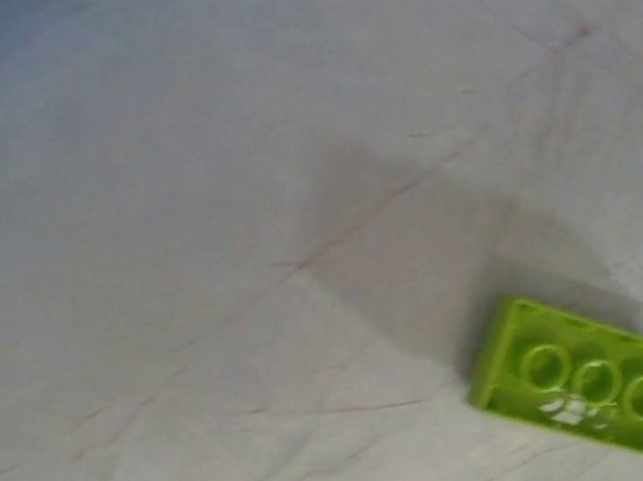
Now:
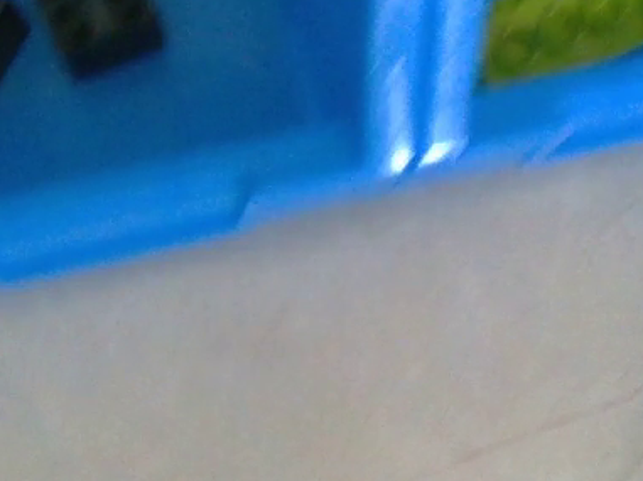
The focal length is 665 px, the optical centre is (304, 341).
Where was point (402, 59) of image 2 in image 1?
out of view
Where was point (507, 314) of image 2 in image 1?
[295, 71]
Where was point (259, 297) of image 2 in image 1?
out of view
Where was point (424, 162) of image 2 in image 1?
out of view
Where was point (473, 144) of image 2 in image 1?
out of view
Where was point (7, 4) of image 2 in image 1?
out of view
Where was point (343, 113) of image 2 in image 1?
out of view
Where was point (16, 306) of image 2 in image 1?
out of view
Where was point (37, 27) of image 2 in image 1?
out of view
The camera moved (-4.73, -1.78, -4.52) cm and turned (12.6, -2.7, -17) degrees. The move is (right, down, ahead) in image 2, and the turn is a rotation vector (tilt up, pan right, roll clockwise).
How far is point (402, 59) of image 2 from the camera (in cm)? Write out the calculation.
Same point in image 1: out of view, so can't triangulate
Estimated depth ≈ 13.3 cm
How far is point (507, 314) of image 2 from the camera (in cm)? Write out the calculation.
Same point in image 1: (295, 71)
Lens distortion: small
With the camera's turn undone = (295, 71) rotated by (-12.6, 2.7, 17) degrees = (380, 240)
Disparity in x = 380 − 507 = -127 px
Pixels from centre = 380 − 304 = 76 px
Depth = (focal length × move right − pixels from centre × move ahead) / disparity = (665 × (-4.73) − 76 × (-4.52)) / (-127) = (-3145.45 − (-343.52)) / (-127) = -2801.93 / (-127) = 22.1 cm
